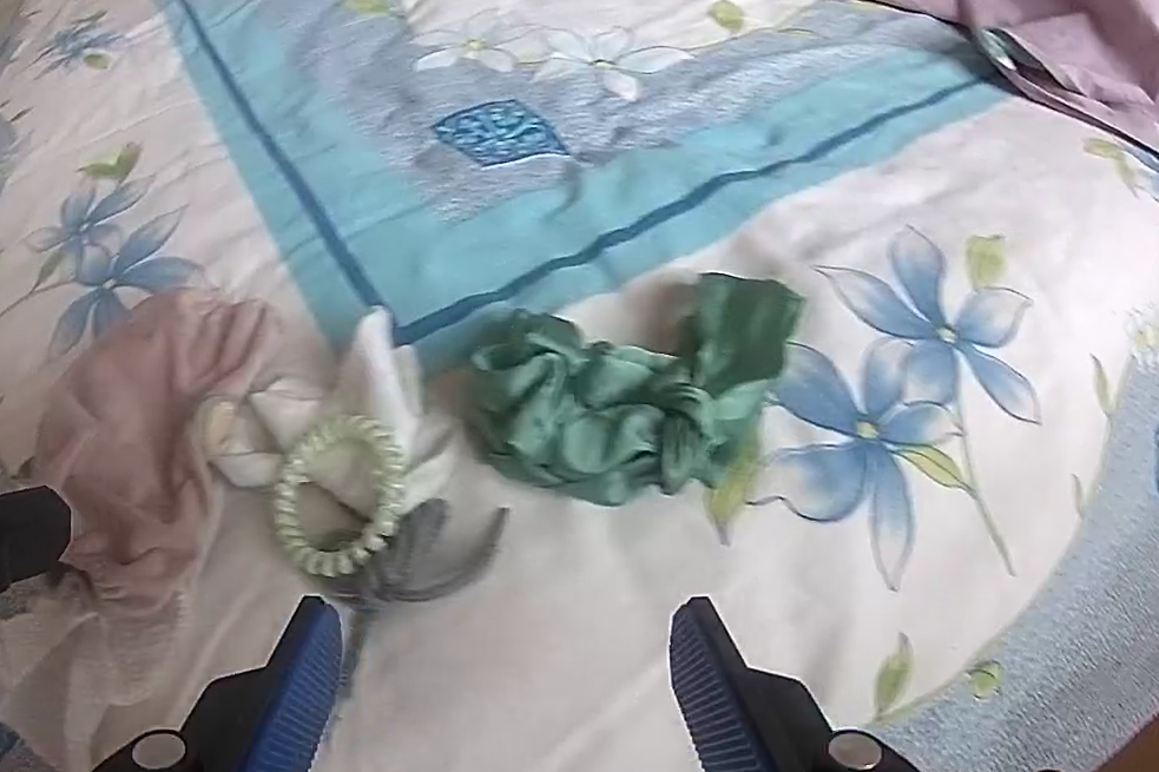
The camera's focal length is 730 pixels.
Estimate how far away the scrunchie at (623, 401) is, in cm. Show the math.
Physical span ~ 12.7 cm
Edges: (465, 417), (782, 373)
Span in pixels = sqrt((782 - 465)**2 + (417 - 373)**2) = 320 px
Distance = focal length * physical span / span in pixels = 730 * 12.7 / 320 = 29.0 cm
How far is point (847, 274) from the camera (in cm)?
33.2
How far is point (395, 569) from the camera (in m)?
0.248
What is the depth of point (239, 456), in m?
0.294
